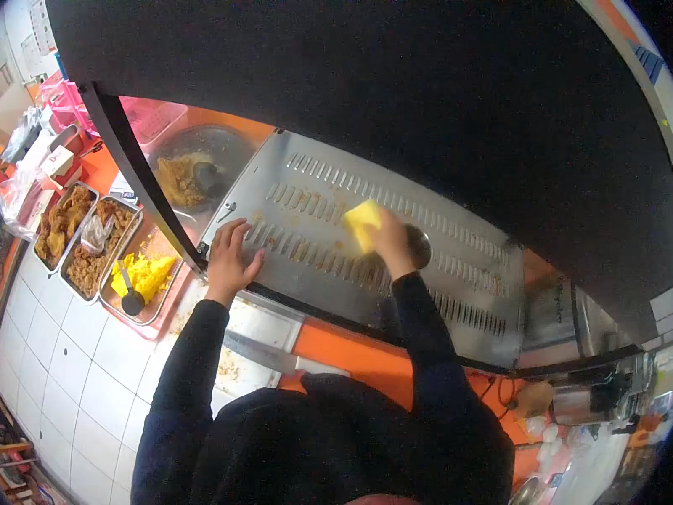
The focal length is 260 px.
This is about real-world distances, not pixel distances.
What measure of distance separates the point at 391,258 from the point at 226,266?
31.3 cm

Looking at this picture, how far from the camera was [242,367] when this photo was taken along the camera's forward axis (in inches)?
20.04

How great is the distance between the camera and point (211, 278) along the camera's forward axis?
1.367 feet

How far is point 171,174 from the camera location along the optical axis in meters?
0.605

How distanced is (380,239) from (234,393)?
463 mm

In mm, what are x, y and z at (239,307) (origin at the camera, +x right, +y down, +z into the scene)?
(-226, 131, 566)

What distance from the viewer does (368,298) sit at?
52.7 centimetres

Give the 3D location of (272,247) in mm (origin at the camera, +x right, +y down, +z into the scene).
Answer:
(-131, -10, 519)

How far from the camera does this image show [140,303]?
1.547 ft

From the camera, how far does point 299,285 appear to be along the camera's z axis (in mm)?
503

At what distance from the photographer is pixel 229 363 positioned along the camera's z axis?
50.5 centimetres

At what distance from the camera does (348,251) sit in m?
0.558

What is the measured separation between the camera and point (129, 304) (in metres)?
0.453

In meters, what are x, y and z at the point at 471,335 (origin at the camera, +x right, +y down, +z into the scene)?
(0.334, 0.201, 0.551)
